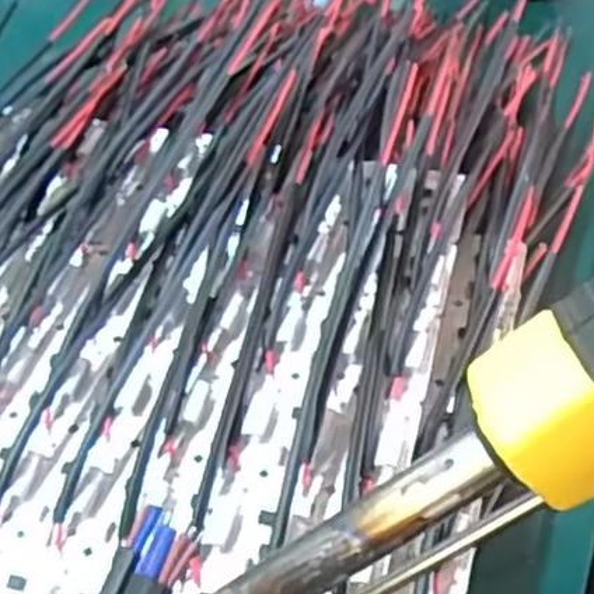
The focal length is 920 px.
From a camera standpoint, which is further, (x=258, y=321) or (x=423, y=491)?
(x=258, y=321)

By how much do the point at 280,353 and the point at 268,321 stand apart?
0.049 feet

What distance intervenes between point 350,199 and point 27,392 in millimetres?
132

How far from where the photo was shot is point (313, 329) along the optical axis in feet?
0.965

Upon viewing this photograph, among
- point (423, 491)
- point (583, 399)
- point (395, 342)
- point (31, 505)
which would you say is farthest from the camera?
point (395, 342)

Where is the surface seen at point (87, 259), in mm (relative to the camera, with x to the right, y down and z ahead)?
(-72, -13, 316)

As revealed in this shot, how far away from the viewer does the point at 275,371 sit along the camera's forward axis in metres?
0.281

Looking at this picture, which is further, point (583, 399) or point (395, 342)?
point (395, 342)

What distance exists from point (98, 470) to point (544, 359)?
0.454 feet

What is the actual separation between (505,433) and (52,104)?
266 mm

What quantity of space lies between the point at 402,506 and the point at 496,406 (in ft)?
0.100

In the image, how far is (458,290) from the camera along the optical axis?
322 mm

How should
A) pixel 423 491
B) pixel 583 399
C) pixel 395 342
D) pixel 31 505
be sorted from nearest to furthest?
pixel 583 399
pixel 423 491
pixel 31 505
pixel 395 342

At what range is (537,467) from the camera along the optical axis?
16.6 cm

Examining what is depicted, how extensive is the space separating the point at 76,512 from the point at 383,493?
3.99 inches

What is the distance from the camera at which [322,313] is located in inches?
11.78

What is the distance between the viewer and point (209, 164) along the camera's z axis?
0.347m

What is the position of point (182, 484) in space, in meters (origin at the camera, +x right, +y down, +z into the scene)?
(-0.032, 0.052, 0.258)

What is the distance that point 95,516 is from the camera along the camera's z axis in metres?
0.251

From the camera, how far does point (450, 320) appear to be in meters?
0.314

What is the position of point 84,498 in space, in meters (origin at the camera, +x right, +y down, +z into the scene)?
(-0.058, 0.055, 0.250)

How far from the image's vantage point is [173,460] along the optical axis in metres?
0.263
